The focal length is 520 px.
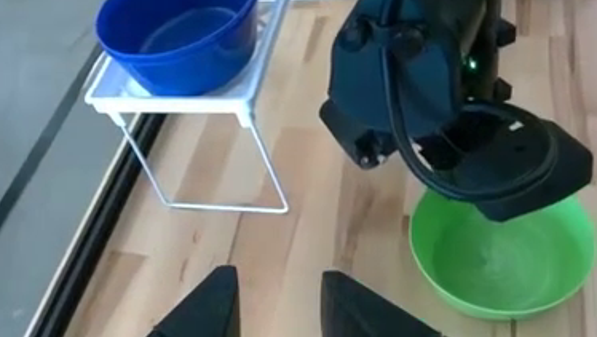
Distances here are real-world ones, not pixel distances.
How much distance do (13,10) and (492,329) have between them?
115.49 inches

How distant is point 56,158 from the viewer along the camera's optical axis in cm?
183.3

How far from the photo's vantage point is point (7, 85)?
2.201 meters

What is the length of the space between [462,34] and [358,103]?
0.057m

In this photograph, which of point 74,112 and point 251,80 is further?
point 74,112

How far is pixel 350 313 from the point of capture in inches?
3.35

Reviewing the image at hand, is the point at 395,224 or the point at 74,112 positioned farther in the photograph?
the point at 74,112

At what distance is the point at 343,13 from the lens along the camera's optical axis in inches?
25.25

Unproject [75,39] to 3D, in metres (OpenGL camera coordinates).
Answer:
(-1.033, 0.600, -2.325)

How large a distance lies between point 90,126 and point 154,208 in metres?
1.567

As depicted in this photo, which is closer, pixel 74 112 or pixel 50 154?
pixel 50 154

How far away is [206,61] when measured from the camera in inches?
13.29

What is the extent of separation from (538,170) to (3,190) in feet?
6.304

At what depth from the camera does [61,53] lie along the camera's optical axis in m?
2.273

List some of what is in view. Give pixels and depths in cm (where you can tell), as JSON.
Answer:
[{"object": "green mini bowl", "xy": [505, 261], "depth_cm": 41.1}, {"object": "white wire rack", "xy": [203, 107]}]

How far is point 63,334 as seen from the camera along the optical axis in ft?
1.408

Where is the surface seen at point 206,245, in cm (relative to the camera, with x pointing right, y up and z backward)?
(-8.5, -7.1, -46.8)

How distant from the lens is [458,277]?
16.10 inches
